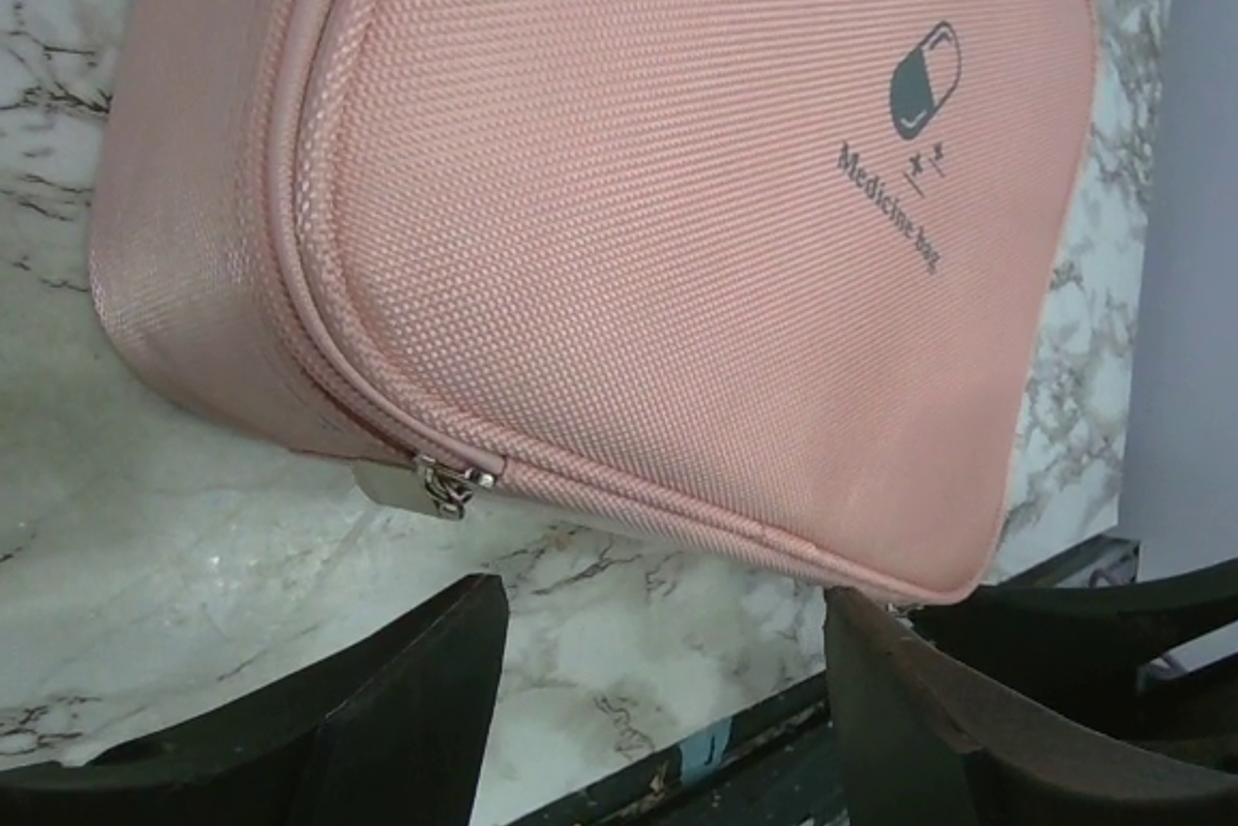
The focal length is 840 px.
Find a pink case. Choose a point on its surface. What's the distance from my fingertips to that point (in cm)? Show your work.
Where the fingertips would meet: pixel (656, 607), depth ~ 14.9 cm
Pink case: pixel (679, 256), depth ~ 15.2 cm
Forward = object depth - fingertip depth = 15.2 - 14.9 = 0.3 cm
Right of the fingertips ~ 0.4 cm
Down from the fingertips ~ -6.3 cm
Distance = sqrt(forward**2 + right**2 + down**2) = sqrt(0.3**2 + 0.4**2 + (-6.3)**2) = 6.3 cm
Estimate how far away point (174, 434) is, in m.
0.186
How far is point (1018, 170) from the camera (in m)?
0.248
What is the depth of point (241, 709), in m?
0.087
